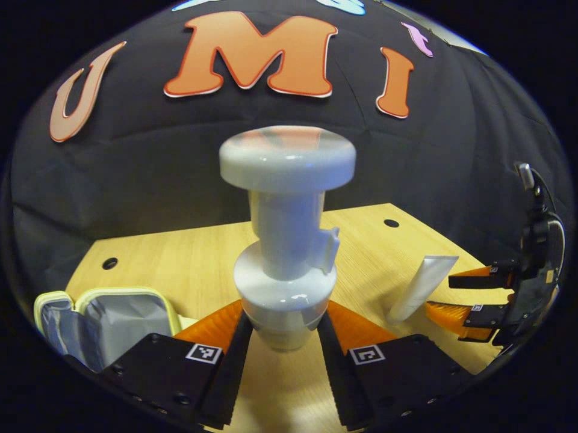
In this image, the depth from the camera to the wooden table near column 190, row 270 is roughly 36.2 centimeters.
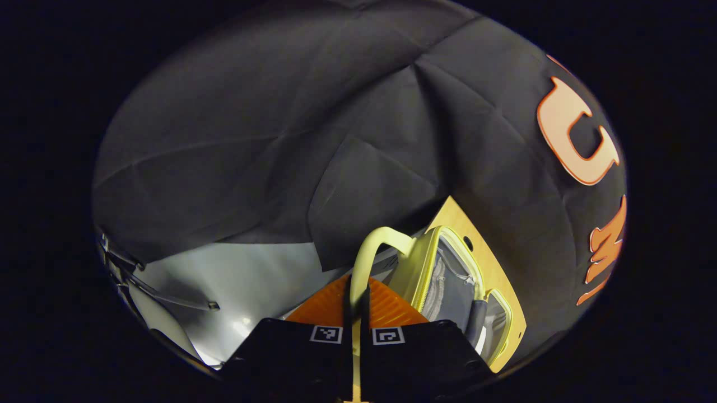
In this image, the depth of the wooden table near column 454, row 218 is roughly 52.3 centimeters.
